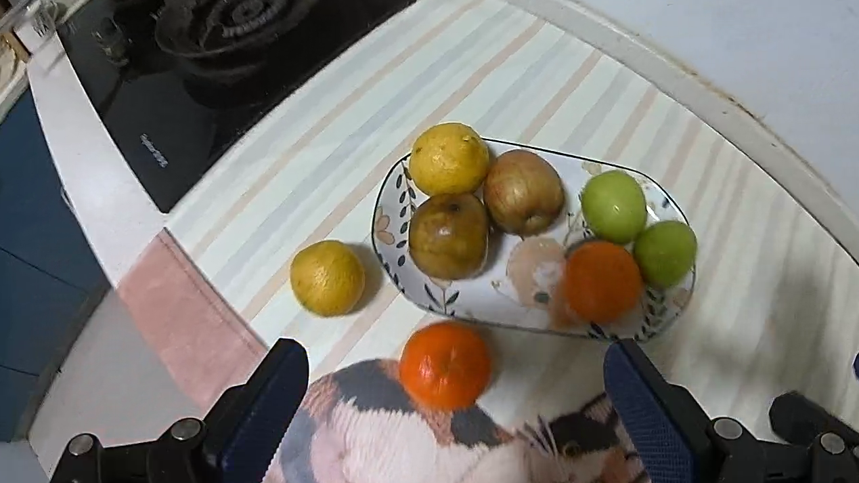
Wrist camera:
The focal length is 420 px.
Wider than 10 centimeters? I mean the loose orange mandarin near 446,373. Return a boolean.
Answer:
false
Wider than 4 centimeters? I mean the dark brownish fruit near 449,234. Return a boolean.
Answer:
true
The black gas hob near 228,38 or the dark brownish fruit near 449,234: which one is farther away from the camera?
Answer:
The black gas hob lies farther out.
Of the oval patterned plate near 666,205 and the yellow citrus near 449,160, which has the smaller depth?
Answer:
The yellow citrus is closer.
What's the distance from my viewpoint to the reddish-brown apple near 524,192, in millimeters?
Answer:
Maybe 300 millimeters.
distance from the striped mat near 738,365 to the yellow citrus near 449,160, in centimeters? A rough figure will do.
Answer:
About 33 centimeters, straight-line.
